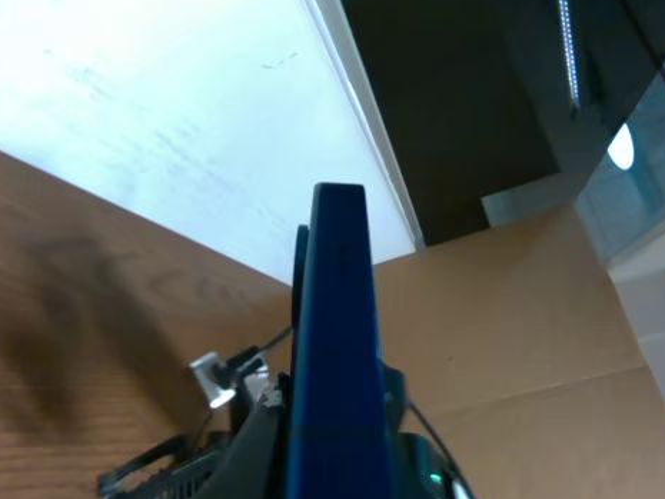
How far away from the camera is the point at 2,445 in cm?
38.9

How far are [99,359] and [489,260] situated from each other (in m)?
0.95

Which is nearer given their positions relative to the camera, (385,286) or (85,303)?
(85,303)

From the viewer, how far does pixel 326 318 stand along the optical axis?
0.08m

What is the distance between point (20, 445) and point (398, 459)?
18.37 inches

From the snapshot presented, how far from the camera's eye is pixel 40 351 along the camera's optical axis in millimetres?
454

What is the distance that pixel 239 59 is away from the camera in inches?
17.49

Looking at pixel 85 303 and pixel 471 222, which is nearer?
pixel 85 303

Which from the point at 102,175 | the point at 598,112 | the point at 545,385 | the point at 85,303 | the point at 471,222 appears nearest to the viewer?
the point at 85,303

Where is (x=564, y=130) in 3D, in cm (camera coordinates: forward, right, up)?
(87.1, 43.1, 22.1)

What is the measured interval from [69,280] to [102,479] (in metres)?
0.24

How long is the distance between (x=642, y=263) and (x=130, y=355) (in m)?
2.94

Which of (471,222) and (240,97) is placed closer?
(240,97)

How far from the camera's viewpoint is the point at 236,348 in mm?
877

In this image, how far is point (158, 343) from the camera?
2.110 feet

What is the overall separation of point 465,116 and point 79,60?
55.9cm

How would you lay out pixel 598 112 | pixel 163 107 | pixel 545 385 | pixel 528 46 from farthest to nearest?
pixel 545 385 → pixel 598 112 → pixel 528 46 → pixel 163 107

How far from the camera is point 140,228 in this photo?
27.13 inches

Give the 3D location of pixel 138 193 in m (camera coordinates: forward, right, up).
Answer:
(0.633, -0.269, 0.077)

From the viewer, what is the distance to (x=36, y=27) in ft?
1.16

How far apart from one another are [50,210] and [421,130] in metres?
0.54

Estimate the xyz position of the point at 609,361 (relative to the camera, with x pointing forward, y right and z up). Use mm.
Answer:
(1055, 624, -251)

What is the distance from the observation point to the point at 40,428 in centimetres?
42.9
